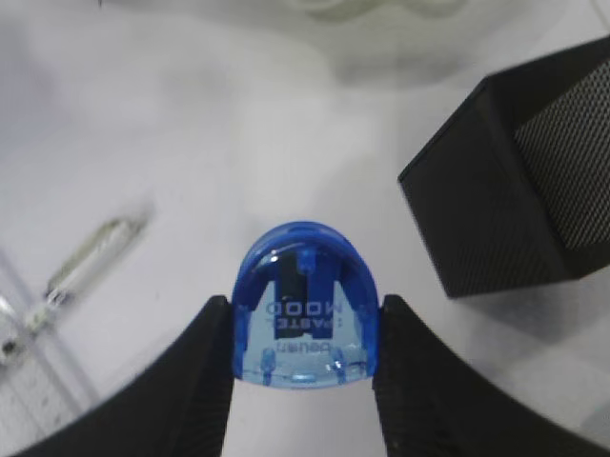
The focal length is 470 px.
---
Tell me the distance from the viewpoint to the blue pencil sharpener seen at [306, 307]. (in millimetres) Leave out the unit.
109
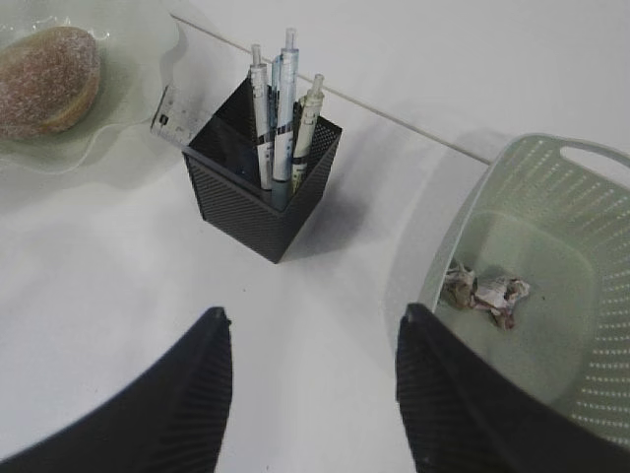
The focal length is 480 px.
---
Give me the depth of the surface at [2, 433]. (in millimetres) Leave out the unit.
317
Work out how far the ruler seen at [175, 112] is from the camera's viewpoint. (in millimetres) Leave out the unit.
272
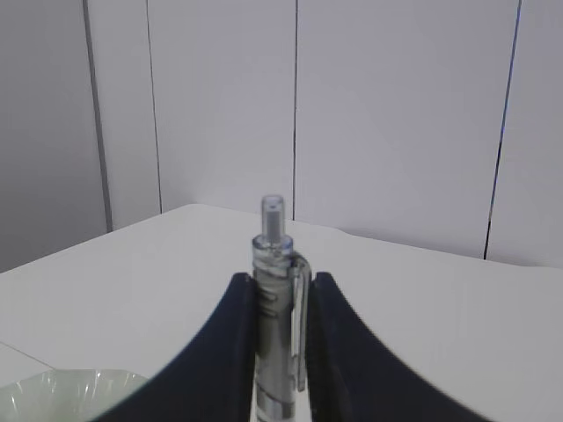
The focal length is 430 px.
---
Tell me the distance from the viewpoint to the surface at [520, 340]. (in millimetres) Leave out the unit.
554
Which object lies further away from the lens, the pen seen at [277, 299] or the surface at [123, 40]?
surface at [123, 40]
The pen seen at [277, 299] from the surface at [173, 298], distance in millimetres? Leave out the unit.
586
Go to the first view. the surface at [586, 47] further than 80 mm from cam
Yep
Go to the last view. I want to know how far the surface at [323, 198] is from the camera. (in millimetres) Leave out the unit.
961
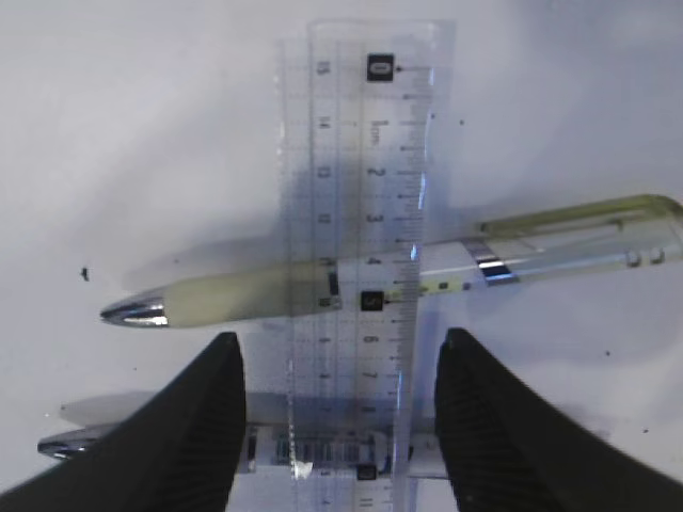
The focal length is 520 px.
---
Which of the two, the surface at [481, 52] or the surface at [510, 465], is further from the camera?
surface at [481, 52]
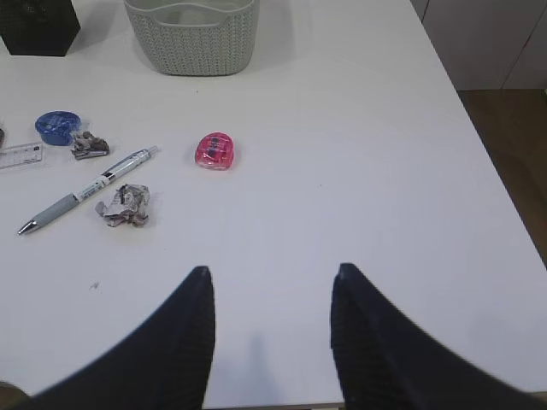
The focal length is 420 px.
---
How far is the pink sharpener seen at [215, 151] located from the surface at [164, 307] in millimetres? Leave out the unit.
346
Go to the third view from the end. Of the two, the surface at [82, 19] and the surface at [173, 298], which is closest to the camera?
surface at [173, 298]
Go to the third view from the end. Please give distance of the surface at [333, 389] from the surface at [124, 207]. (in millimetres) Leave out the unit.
1287
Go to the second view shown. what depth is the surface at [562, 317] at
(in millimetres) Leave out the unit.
379
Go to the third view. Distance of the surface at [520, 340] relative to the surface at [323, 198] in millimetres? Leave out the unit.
492
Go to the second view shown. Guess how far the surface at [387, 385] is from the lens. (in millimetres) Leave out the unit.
352
